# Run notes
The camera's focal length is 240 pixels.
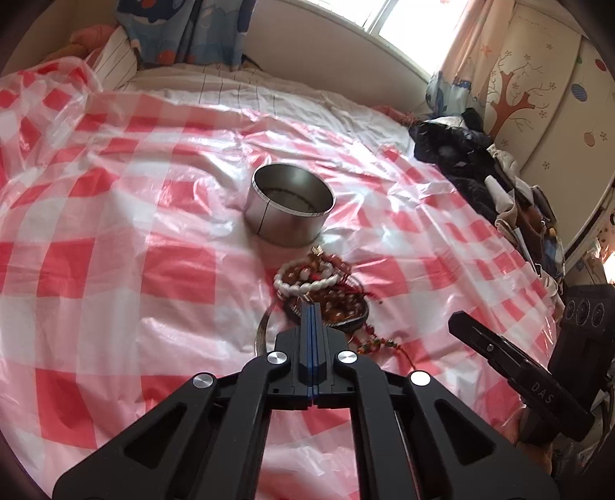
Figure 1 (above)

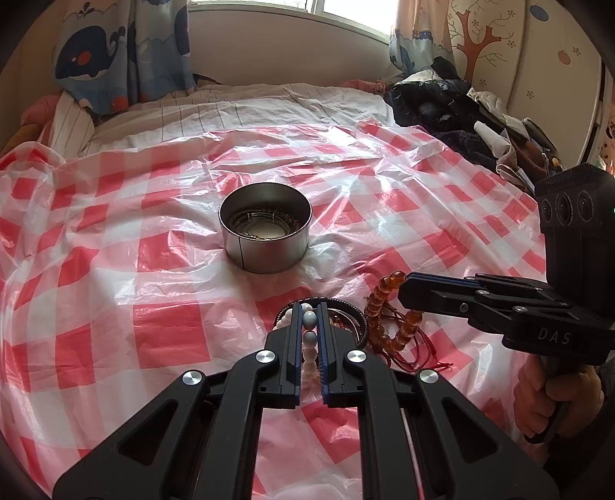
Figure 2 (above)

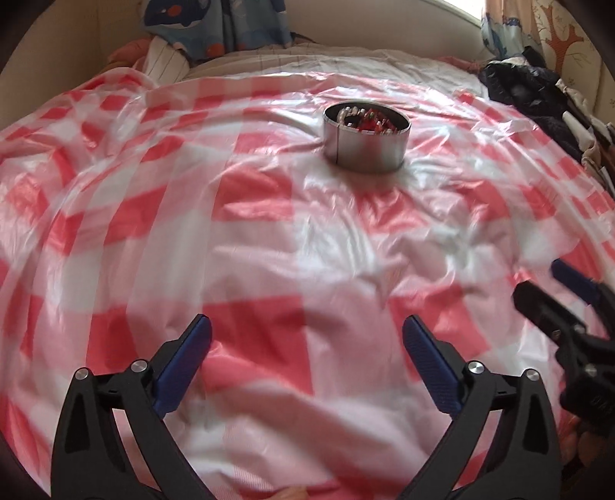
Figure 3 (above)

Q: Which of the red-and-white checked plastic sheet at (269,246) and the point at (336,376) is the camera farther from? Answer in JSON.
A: {"value": "red-and-white checked plastic sheet at (269,246)"}
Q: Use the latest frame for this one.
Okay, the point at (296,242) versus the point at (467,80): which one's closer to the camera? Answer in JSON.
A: {"value": "point at (296,242)"}
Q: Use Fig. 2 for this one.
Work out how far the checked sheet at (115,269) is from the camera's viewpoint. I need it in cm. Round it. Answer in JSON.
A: {"value_cm": 18}
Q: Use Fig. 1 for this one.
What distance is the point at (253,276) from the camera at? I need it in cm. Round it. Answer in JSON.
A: {"value_cm": 21}
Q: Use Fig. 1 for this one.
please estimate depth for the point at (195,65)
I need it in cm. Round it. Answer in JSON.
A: {"value_cm": 55}
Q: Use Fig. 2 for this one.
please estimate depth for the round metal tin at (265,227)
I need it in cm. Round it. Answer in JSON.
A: {"value_cm": 28}
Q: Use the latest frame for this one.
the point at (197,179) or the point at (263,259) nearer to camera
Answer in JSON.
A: {"value": "point at (263,259)"}
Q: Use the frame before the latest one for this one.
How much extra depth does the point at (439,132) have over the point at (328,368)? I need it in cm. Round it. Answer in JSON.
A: {"value_cm": 54}
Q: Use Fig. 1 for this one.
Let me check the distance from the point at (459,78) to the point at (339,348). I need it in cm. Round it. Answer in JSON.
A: {"value_cm": 139}
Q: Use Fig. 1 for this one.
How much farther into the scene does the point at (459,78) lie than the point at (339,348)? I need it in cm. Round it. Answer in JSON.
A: {"value_cm": 69}
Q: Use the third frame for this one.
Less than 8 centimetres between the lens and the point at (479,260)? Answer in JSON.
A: {"value": false}
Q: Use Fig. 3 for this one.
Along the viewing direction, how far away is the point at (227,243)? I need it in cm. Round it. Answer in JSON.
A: {"value_cm": 14}
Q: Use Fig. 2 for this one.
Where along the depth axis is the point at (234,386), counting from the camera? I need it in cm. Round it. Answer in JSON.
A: {"value_cm": 6}
